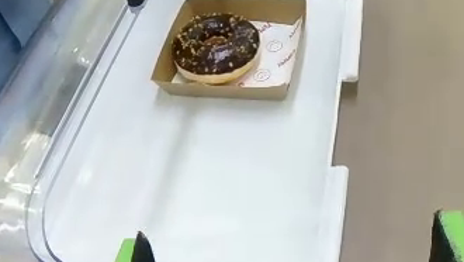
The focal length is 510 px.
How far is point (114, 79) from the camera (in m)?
0.55
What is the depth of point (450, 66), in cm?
50.1
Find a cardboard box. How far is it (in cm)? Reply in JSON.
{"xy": [283, 10], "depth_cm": 56.2}
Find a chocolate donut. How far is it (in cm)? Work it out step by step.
Position in the image: (217, 45)
Opposite edges: (172, 48), (258, 48)
Size in the image = 258 - 172 = 86 px
Physical size ~ 9.0 cm
Depth = focal length * physical size / size in the image = 510 * 9.0 / 86 = 53.4 cm
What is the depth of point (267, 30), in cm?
56.3
